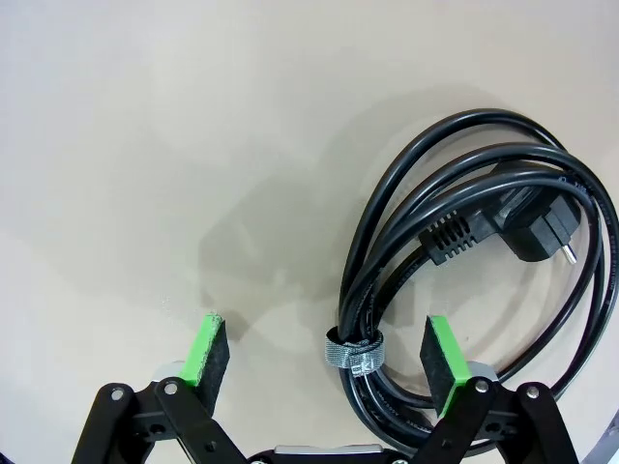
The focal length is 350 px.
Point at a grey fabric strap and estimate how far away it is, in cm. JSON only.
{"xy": [352, 349], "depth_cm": 13.1}
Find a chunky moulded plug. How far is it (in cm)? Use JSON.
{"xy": [536, 227], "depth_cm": 11.3}
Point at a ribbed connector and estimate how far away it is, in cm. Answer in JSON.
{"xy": [450, 242], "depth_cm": 12.6}
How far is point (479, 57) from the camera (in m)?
0.122
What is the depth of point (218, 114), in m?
0.125
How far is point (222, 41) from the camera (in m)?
0.118
